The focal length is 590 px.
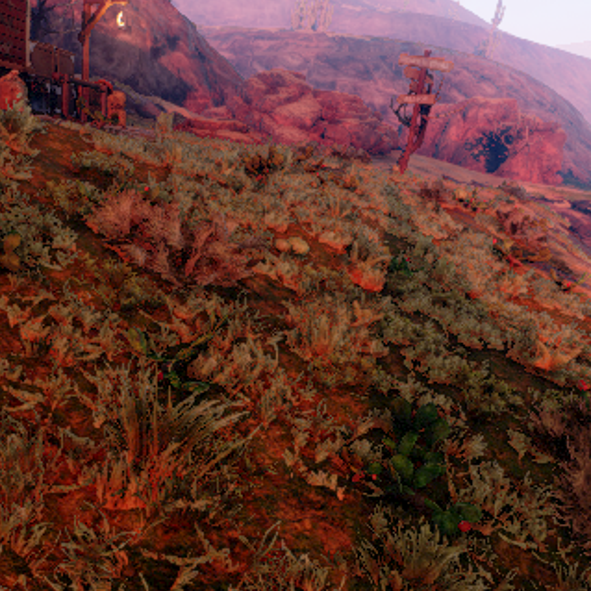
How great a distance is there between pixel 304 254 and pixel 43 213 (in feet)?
8.25

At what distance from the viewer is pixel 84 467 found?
245 cm

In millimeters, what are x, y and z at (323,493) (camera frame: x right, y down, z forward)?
(140, 1026, 2945)

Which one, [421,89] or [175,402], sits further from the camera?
[421,89]

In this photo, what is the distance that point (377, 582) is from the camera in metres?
2.52

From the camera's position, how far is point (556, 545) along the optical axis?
3.18m

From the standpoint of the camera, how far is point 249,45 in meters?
68.8

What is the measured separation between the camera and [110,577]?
6.57 ft

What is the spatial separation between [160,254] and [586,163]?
2741 inches

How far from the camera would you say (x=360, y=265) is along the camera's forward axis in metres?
6.00

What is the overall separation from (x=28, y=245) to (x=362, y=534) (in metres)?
3.00

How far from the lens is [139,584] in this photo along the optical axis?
7.01ft

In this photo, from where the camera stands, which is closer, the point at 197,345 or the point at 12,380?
the point at 12,380

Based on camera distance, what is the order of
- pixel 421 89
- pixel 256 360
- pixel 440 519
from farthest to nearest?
pixel 421 89
pixel 256 360
pixel 440 519

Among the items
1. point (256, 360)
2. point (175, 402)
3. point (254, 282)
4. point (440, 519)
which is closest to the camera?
point (440, 519)

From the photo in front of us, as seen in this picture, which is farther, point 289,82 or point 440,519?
point 289,82

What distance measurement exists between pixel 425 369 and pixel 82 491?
2859 millimetres

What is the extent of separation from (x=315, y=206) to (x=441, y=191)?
460 cm

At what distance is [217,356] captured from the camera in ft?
11.7

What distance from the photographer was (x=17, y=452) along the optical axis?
2.39 m

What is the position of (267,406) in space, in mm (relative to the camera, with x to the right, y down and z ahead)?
(-166, 662, 3401)

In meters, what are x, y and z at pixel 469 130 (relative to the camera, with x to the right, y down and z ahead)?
(12.53, -11.61, 45.25)

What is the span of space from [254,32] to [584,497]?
74366 millimetres
